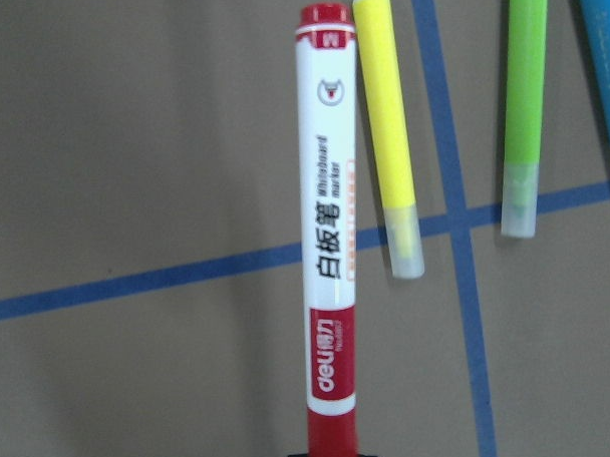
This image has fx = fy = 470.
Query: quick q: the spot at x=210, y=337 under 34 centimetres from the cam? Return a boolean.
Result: true
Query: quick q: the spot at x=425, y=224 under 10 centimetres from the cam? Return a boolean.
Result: false
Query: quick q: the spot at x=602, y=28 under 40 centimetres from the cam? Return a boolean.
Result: true
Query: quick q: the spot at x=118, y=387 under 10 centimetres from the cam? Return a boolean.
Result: false
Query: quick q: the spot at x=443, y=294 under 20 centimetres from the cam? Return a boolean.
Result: false
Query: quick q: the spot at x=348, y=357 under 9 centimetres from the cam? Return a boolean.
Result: false
